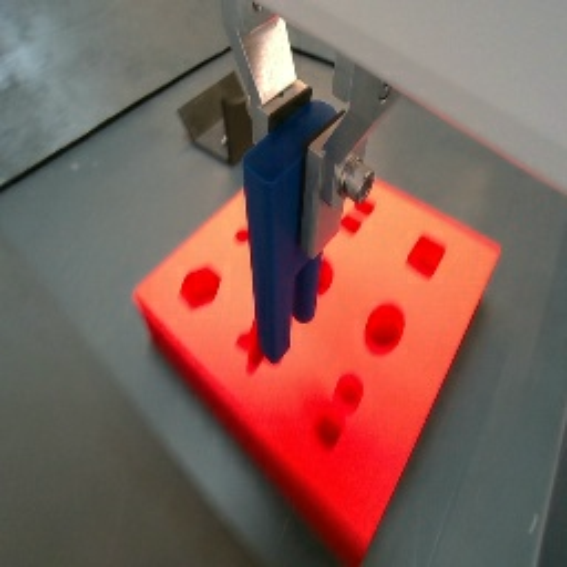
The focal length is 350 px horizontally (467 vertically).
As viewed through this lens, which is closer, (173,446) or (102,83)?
(173,446)

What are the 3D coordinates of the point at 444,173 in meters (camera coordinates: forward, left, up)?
(0.448, -0.217, 0.109)

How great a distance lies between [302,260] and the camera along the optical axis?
15.5cm

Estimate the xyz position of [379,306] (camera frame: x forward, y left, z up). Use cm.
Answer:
(27.6, -8.2, -1.2)

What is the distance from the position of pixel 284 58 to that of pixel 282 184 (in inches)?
1.51

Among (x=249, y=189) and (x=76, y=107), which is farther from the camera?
(x=76, y=107)

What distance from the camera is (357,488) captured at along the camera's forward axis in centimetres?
20.6

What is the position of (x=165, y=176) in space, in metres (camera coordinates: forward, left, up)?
(0.475, 0.153, 0.113)

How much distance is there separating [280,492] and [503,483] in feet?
0.532

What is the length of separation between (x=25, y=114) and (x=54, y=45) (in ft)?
0.302

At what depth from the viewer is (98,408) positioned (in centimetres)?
26.1

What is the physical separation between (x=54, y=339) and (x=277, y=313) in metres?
0.236

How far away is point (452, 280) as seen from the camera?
0.287 metres

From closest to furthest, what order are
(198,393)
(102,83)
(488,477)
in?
(488,477) → (198,393) → (102,83)

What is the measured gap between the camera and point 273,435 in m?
0.226

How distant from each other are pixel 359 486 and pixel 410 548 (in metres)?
0.063

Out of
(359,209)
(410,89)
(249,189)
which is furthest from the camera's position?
(359,209)

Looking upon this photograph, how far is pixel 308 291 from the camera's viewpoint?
7.55 inches

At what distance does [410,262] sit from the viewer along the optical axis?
0.322 meters

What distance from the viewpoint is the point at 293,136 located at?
0.415 ft

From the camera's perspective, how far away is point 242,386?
0.804 ft

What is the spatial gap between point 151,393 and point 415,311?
22.6 cm

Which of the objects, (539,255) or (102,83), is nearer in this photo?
(539,255)
